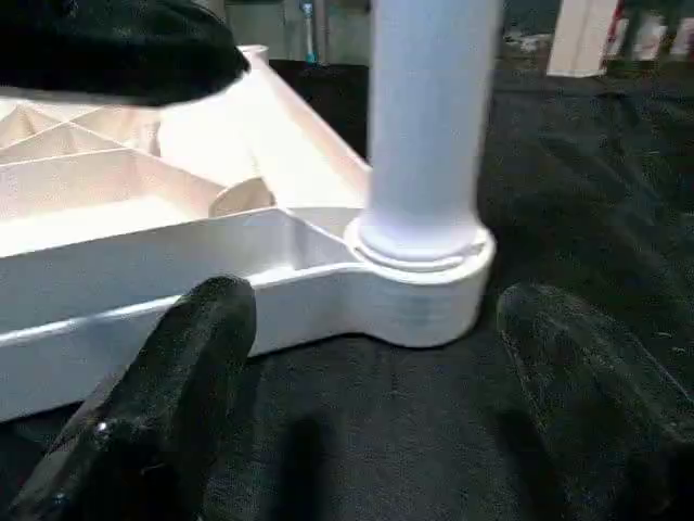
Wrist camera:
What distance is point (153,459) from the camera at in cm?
approximately 5.9 cm
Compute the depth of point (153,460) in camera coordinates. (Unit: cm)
approximately 5.9 cm
